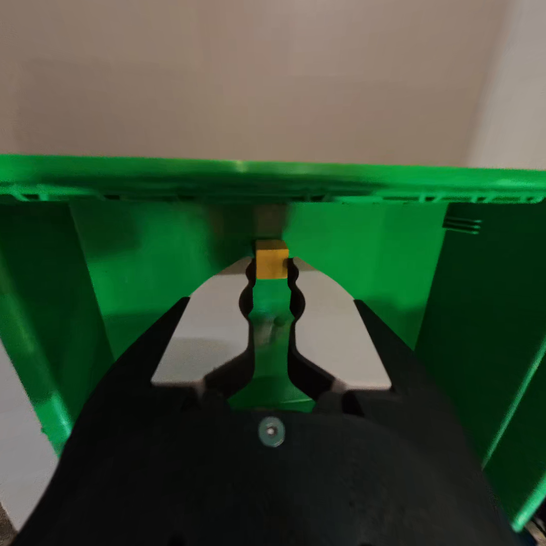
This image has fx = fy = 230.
### Estimate, in the real 3D scene, the distance from the green bin seen at column 177, row 266 to the point at column 205, row 124. (in centimetres) Format: JSON
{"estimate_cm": 9.2}

### I want the one farther from the camera, the green bin seen at column 177, row 266 or the point at column 205, row 124. Format: JSON
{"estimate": "green bin seen at column 177, row 266"}

### Need the closer of the point at column 421, row 73 and the point at column 457, row 171 to the camera. Format: JSON
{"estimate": "point at column 457, row 171"}

### how much further back is the point at column 99, row 126 compared to the point at column 47, row 198
(in centimetres) Format: JSON
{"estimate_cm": 5.4}

